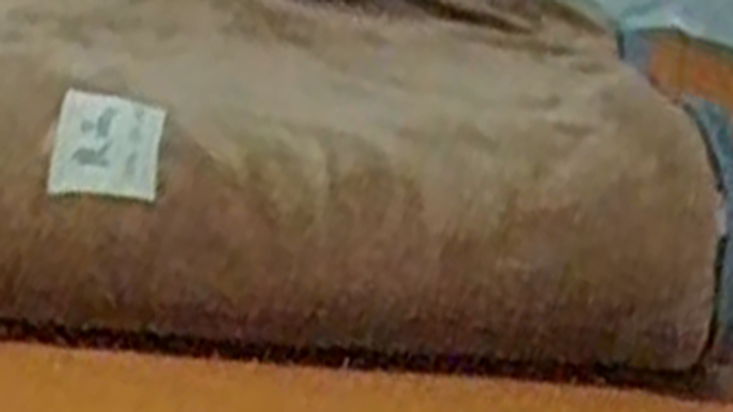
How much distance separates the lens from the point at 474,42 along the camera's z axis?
1.26 meters

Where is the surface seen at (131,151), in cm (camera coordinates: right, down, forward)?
(-14.4, -3.3, 103.5)

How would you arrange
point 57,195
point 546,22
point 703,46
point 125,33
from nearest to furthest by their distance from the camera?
point 57,195
point 125,33
point 546,22
point 703,46

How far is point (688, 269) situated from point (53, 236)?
39.6cm

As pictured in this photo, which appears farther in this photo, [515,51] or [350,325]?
[515,51]

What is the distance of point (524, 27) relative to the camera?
1335 millimetres

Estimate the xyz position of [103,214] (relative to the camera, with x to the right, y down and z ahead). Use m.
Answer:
(-0.160, 0.005, 1.027)

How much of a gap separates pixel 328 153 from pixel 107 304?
0.17 m

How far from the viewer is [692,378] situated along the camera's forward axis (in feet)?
3.70

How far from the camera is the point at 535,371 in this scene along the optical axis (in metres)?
1.12

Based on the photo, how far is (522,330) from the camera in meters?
1.08

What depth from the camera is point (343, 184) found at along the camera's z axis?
1.09m

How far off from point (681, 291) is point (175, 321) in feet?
1.04

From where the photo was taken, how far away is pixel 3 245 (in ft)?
3.41

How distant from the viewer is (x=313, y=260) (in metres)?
1.05

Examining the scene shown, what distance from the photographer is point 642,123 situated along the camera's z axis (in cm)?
113.0

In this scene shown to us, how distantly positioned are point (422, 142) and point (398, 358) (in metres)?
0.14

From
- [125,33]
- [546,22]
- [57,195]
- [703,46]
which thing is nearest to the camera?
[57,195]

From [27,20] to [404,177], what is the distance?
0.28 metres

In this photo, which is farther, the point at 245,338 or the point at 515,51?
the point at 515,51

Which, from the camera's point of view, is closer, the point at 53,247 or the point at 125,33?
the point at 53,247

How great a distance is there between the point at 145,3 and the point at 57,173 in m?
0.26

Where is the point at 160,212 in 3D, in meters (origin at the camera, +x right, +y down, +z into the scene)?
(-0.125, 0.004, 1.027)
